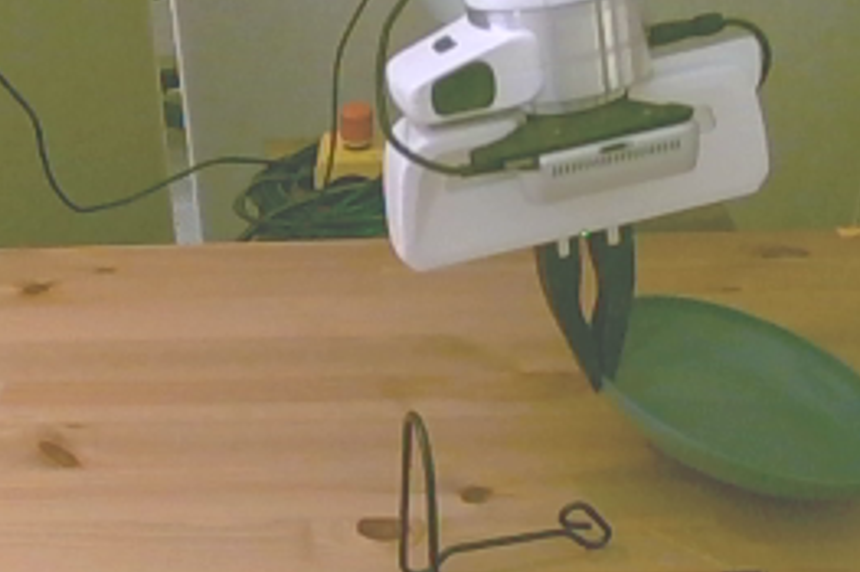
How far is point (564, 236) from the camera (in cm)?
67.3
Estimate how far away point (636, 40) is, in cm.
61.2
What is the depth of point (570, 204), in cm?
65.8
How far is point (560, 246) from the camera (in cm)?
67.5
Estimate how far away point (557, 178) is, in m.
0.652
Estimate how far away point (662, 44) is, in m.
0.645
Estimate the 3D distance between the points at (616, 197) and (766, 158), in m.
0.081
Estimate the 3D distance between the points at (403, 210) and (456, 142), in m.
0.043
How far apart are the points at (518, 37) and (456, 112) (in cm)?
4.5
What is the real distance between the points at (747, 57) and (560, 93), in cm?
11.6
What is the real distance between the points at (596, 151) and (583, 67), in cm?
6.1
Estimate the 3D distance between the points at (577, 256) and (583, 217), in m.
0.025
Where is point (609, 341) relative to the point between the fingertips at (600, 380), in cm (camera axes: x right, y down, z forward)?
0.1, -2.2, -2.2
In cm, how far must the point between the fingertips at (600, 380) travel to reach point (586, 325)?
4.4
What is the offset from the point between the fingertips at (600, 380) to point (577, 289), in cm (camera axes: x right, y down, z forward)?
-2.0, -5.0, -3.7
